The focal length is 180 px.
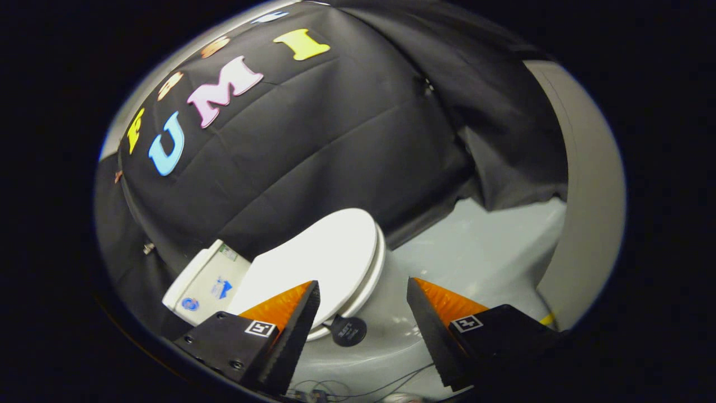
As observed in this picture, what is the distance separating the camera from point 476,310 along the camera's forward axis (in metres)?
0.078

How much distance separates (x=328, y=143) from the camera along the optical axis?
2.199 feet

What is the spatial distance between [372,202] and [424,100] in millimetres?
610

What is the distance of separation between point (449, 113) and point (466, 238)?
65.7 cm

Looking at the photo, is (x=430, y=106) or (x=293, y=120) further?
(x=430, y=106)

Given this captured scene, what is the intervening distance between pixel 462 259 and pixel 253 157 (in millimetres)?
883

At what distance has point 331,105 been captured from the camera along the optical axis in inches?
24.03

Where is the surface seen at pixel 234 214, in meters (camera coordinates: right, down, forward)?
(-0.575, 0.029, 0.682)

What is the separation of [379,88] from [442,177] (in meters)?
0.563

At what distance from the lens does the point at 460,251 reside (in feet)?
1.796

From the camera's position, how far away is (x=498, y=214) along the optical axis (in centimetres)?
57.4

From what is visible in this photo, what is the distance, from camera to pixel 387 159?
0.746 metres

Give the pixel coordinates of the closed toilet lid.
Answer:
(324, 260)

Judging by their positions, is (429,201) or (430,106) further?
(429,201)

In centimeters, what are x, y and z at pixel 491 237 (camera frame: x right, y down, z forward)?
(44.6, 11.1, 51.4)

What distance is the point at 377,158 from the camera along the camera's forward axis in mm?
735

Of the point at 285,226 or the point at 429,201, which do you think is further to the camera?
the point at 429,201

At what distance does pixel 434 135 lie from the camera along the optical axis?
2.445 feet
